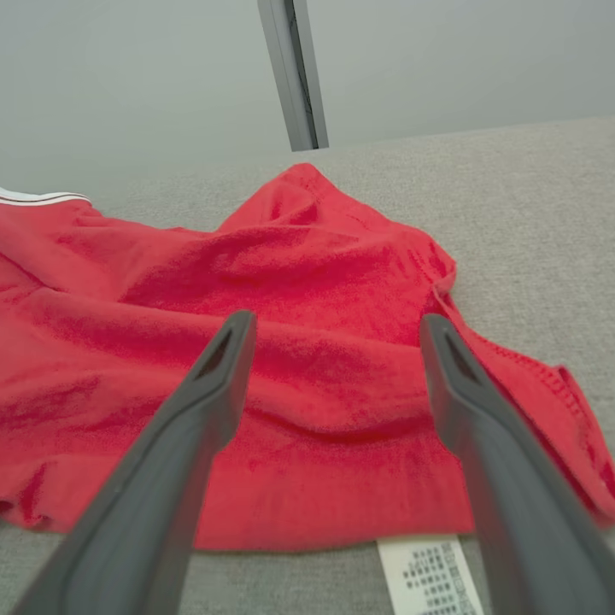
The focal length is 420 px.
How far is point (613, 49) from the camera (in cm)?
55.9
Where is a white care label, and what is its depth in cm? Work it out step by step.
Location: (430, 582)
Opposite edges: (386, 578), (469, 574)
Size in pixels = sqrt((469 - 386)**2 + (578 - 574)**2) = 83 px
Physical size ~ 2.5 cm
Depth = focal length * physical size / size in pixels = 420 * 2.5 / 83 = 12.7 cm
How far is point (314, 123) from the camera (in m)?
0.659
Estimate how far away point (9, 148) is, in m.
0.711
